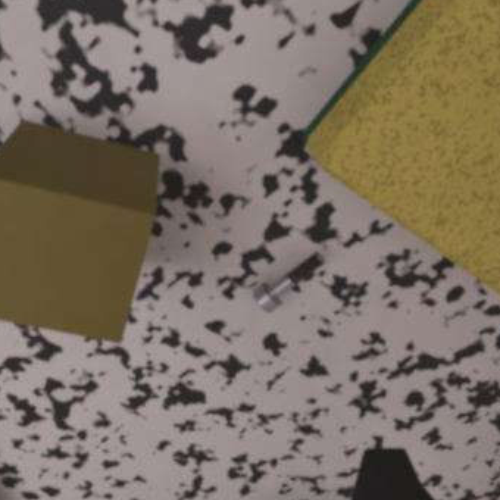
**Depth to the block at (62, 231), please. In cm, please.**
14.3cm

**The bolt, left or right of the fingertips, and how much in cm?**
right by 5.2cm

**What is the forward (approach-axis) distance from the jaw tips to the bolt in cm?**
10.7cm

